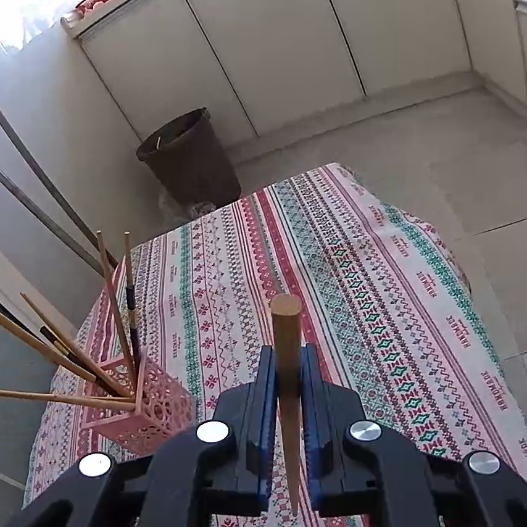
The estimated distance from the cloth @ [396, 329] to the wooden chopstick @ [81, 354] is 319 millimeters.
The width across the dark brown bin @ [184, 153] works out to 216 millimeters.
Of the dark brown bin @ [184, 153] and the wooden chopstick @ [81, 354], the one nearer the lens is the wooden chopstick.
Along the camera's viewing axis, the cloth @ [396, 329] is 365 millimeters out.
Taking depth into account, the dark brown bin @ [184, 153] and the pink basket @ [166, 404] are 836 millimeters apart.
